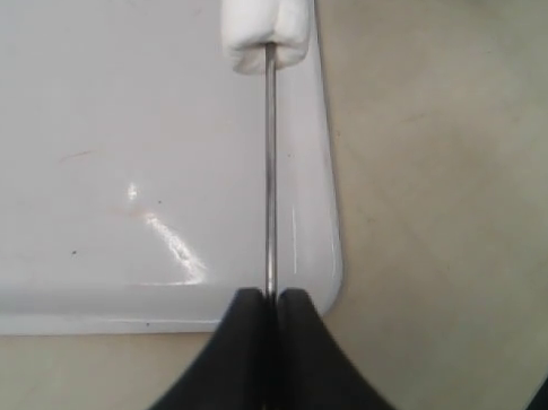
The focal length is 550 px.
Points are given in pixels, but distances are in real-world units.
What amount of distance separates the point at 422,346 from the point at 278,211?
0.310 feet

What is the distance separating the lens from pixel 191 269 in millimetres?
233

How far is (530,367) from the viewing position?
298mm

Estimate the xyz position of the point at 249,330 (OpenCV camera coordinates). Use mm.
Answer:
(-4, 21, 96)

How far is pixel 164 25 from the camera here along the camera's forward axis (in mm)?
269

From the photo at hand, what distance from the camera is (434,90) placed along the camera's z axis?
34.3 cm

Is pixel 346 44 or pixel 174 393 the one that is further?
pixel 346 44

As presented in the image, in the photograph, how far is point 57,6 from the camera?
0.811 ft

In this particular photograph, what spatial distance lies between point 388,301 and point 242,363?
0.197 meters

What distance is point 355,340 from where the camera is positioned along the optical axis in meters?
0.257

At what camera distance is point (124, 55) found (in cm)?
25.4

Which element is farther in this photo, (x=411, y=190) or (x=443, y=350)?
(x=411, y=190)

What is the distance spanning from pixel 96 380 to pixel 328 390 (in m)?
0.148

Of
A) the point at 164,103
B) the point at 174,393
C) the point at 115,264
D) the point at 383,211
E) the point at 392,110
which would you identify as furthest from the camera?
the point at 392,110

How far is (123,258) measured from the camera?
223 mm

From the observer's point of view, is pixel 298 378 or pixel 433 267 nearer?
pixel 298 378

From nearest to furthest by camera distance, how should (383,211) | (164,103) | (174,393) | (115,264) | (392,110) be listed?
(174,393) < (115,264) < (164,103) < (383,211) < (392,110)

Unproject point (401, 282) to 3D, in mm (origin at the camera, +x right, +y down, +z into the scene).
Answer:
(64, 39, 280)

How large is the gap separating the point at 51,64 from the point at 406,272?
193 millimetres

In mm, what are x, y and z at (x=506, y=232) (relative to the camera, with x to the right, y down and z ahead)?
(135, 15, 327)

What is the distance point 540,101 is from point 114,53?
0.292 metres

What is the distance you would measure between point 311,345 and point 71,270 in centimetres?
14.6

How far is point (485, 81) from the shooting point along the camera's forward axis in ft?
1.211
